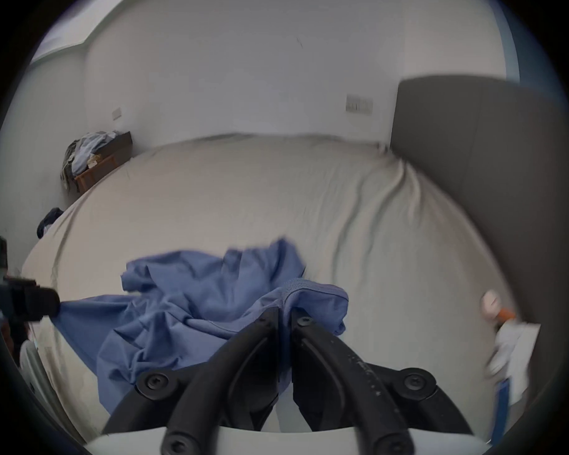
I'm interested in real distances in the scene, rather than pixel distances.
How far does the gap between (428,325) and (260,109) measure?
1331mm

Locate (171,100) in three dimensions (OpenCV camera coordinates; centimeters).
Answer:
(-89.5, -101.2, 97.9)

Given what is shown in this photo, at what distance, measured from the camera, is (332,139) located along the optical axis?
3.412 feet

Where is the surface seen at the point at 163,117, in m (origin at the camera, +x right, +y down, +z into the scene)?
(-1.018, -0.924, 1.070)

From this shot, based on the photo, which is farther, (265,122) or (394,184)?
(265,122)

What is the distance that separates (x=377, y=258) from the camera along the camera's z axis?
11.55 inches

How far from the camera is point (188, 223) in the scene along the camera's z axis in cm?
37.1

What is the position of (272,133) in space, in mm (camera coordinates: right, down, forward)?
(-90, -661, 1133)

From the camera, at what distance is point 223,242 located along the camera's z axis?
32.7 centimetres

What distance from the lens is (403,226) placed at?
0.364 meters

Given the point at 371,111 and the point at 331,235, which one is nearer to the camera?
the point at 331,235

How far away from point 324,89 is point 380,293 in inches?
46.78

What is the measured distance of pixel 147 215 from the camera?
0.397 m

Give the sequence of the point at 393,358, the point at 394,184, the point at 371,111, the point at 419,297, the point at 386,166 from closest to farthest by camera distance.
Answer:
the point at 393,358, the point at 419,297, the point at 394,184, the point at 386,166, the point at 371,111

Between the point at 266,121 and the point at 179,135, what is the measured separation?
0.751 m

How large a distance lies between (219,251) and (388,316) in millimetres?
302

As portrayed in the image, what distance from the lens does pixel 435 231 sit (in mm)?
348

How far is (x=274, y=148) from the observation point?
81.7 centimetres

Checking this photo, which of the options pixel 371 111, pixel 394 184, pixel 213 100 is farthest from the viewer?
pixel 213 100

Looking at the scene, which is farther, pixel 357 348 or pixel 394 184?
pixel 394 184

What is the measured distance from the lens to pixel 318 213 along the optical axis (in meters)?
0.400

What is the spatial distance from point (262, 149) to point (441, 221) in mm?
800

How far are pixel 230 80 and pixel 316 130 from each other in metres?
0.701
